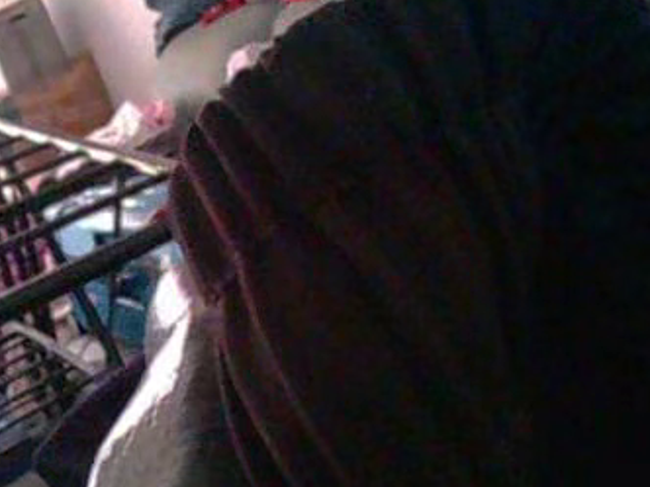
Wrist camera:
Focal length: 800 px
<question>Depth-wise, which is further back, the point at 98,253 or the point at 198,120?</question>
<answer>The point at 98,253.</answer>
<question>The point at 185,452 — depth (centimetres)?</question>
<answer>Roughly 5.8 centimetres.</answer>
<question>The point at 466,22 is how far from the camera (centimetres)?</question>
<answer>Roughly 7.1 centimetres.</answer>
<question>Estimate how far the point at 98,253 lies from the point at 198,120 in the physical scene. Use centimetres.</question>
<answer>Roughly 54.0 centimetres.</answer>
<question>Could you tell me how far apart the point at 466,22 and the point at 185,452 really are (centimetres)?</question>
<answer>Roughly 4.4 centimetres.</answer>
